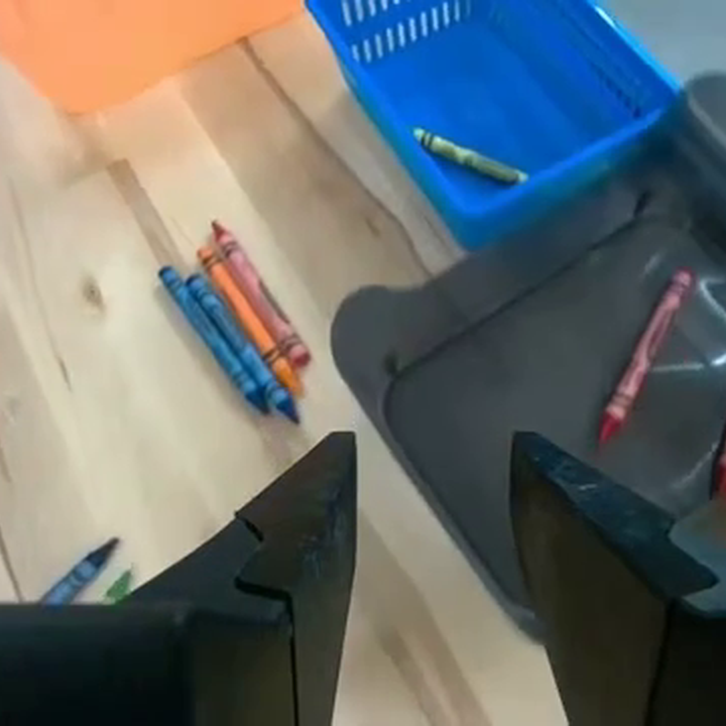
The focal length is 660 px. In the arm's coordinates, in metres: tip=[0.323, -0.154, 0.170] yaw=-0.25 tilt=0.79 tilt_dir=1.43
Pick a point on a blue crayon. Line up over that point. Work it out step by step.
Blue crayon: pixel (176, 289)
Where the gripper would land: (457, 579)
Gap right in the picture ≈ -0.129 m
Gap up in the picture ≈ 0.132 m
Picture right, in the arm's axes = (cos(yaw), sin(yaw)) = (cos(-0.25), sin(-0.25)) = (0.969, -0.247)
Picture up, in the arm's axes = (-sin(yaw), cos(yaw)) = (0.247, 0.969)
Move = gap right × picture right + gap up × picture up = -0.129 × (0.969, -0.247) + 0.132 × (0.247, 0.969) = (-0.092, 0.160) m
New position = tip + move = (0.323, -0.154) + (-0.092, 0.160) = (0.231, 0.006) m
Length of the move = √((-0.092)² + 0.160²) = 0.185 m
Already lined up (within 0.02 m)? 0.185 ≥ 0.02, so no
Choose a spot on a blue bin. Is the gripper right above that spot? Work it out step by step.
Blue bin: pixel (521, 77)
Where the gripper would land: (457, 579)
Gap right in the picture ≈ 0.044 m
Gap up in the picture ≈ 0.255 m
Picture right, in the arm's axes = (cos(yaw), sin(yaw)) = (cos(-0.25), sin(-0.25)) = (0.969, -0.247)
Picture up, in the arm's axes = (-sin(yaw), cos(yaw)) = (0.247, 0.969)
Move = gap right × picture right + gap up × picture up = 0.044 × (0.969, -0.247) + 0.255 × (0.247, 0.969) = (0.106, 0.236) m
New position = tip + move = (0.323, -0.154) + (0.106, 0.236) = (0.429, 0.082) m
Length of the move = √(0.106² + 0.236²) = 0.259 m
Lined up (within 0.02 m)? 0.259 ≥ 0.02, so no
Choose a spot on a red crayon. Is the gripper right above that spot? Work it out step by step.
Red crayon: pixel (682, 281)
Where the gripper would land: (457, 579)
Gap right in the picture ≈ 0.108 m
Gap up in the picture ≈ 0.129 m
Picture right, in the arm's axes = (cos(yaw), sin(yaw)) = (cos(-0.25), sin(-0.25)) = (0.969, -0.247)
Picture up, in the arm's axes = (-sin(yaw), cos(yaw)) = (0.247, 0.969)
Move = gap right × picture right + gap up × picture up = 0.108 × (0.969, -0.247) + 0.129 × (0.247, 0.969) = (0.137, 0.098) m
New position = tip + move = (0.323, -0.154) + (0.137, 0.098) = (0.460, -0.056) m
Length of the move = √(0.137² + 0.098²) = 0.168 m
Lined up (within 0.02 m)? 0.168 ≥ 0.02, so no
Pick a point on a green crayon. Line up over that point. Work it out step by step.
Green crayon: pixel (476, 162)
Where the gripper would land: (457, 579)
Gap right in the picture ≈ 0.018 m
Gap up in the picture ≈ 0.197 m
Picture right, in the arm's axes = (cos(yaw), sin(yaw)) = (cos(-0.25), sin(-0.25)) = (0.969, -0.247)
Picture up, in the arm's axes = (-sin(yaw), cos(yaw)) = (0.247, 0.969)
Move = gap right × picture right + gap up × picture up = 0.018 × (0.969, -0.247) + 0.197 × (0.247, 0.969) = (0.066, 0.186) m
New position = tip + move = (0.323, -0.154) + (0.066, 0.186) = (0.389, 0.032) m
Length of the move = √(0.066² + 0.186²) = 0.197 m
Already lined up (within 0.02 m)? 0.197 ≥ 0.02, so no
